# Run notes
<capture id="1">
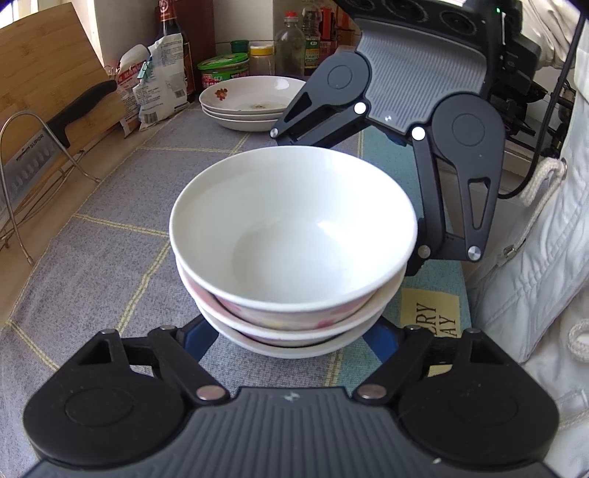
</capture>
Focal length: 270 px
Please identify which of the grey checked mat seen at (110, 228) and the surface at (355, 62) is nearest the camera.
the surface at (355, 62)
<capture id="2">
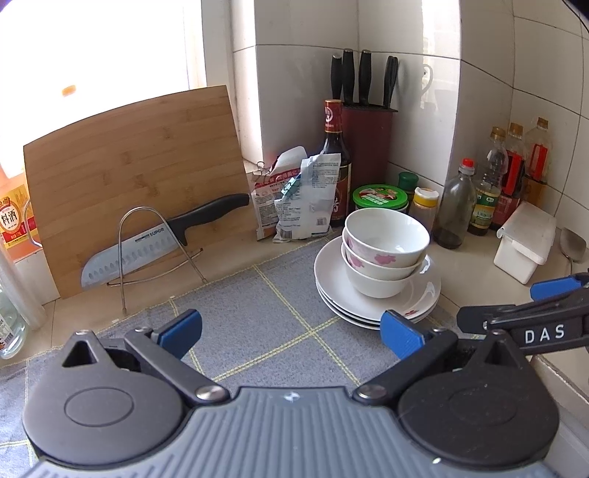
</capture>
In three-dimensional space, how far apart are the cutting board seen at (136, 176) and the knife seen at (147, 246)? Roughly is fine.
11 cm
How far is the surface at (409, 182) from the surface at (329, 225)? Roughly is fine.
18 cm
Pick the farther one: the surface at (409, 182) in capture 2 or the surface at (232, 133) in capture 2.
the surface at (409, 182) in capture 2
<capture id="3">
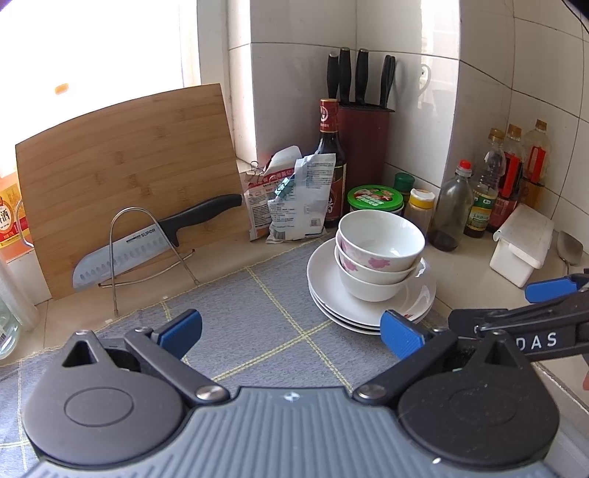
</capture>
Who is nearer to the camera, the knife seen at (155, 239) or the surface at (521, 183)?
the knife seen at (155, 239)
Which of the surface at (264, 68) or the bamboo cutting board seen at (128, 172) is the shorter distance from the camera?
the bamboo cutting board seen at (128, 172)
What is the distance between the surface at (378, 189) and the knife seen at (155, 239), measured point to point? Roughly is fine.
41 cm
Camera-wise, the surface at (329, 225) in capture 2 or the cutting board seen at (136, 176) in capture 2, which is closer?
the cutting board seen at (136, 176) in capture 2
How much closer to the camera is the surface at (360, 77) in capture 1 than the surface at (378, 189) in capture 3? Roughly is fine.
37 cm
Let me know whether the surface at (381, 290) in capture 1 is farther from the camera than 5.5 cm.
yes
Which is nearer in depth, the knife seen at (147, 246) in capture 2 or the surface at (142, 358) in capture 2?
the surface at (142, 358) in capture 2
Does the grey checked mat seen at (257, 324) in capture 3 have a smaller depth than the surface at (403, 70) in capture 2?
yes
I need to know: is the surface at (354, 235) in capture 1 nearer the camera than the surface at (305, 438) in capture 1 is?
no
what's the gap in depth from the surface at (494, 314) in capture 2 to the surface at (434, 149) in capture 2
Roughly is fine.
33 cm
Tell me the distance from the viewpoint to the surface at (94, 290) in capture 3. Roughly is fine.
40 cm
